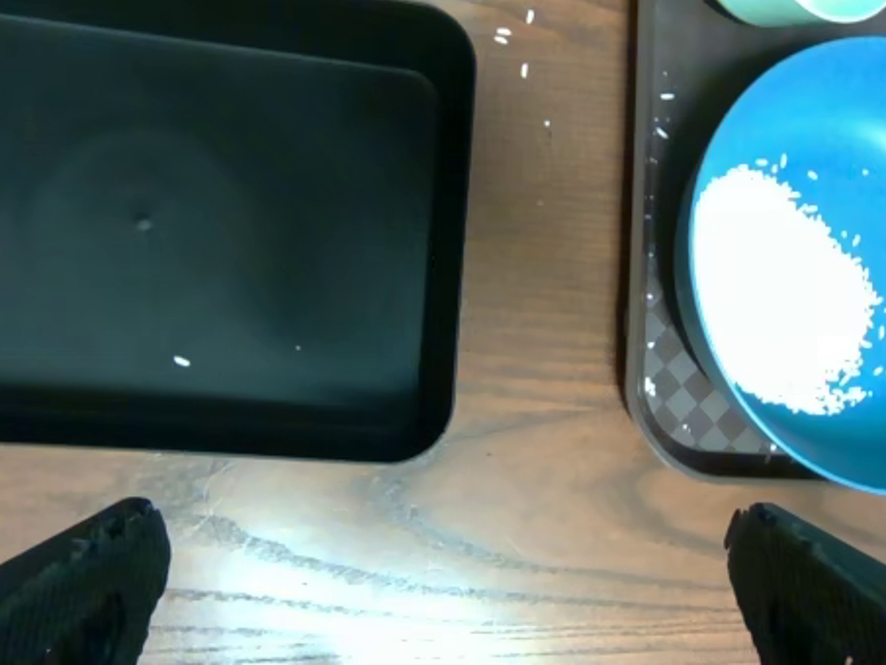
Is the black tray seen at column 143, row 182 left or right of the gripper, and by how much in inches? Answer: 5.1 inches to the left
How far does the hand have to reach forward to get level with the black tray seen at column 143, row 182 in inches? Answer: 7.7 inches
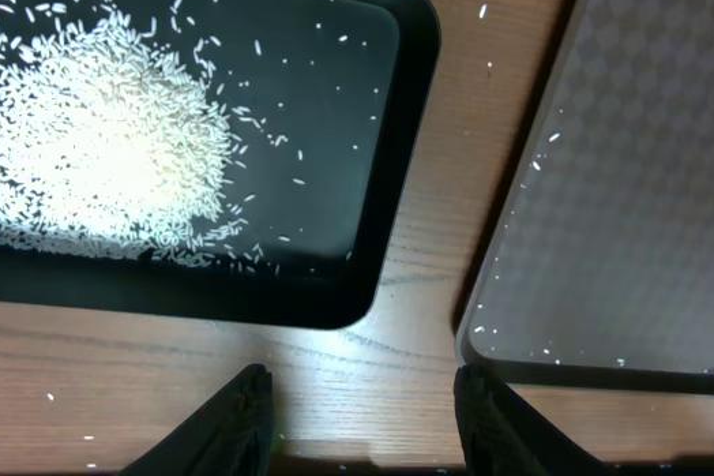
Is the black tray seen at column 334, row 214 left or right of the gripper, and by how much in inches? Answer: 0.6 inches to the left
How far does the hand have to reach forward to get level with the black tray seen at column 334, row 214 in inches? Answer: 7.0 inches
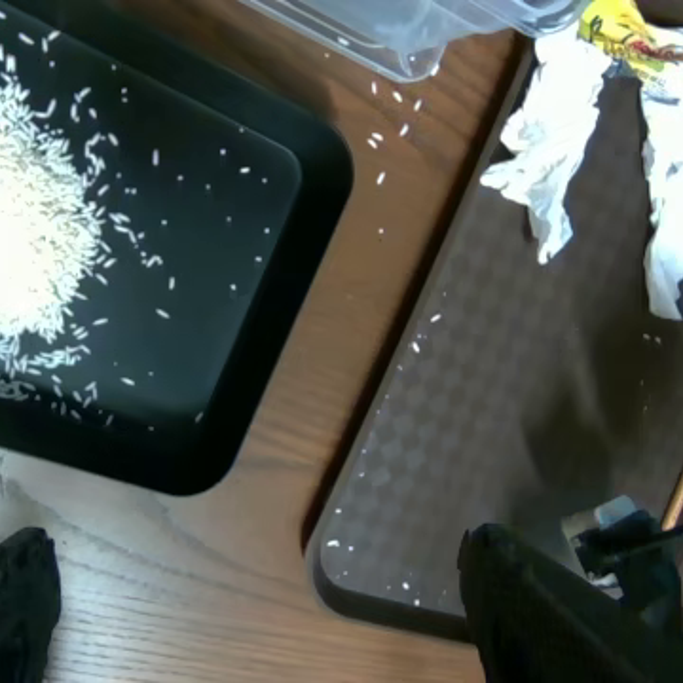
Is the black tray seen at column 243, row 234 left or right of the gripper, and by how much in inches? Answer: 0.2 inches to the left
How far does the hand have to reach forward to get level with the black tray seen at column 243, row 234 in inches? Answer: 9.2 inches
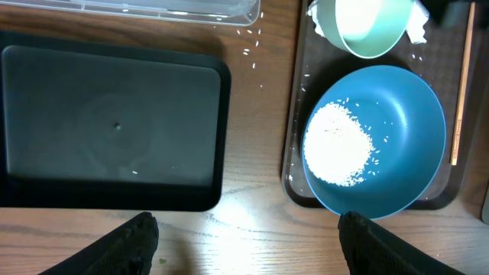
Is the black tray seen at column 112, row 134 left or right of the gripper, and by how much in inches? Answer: 6.5 inches to the left
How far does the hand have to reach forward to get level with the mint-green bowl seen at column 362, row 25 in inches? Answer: 11.4 inches
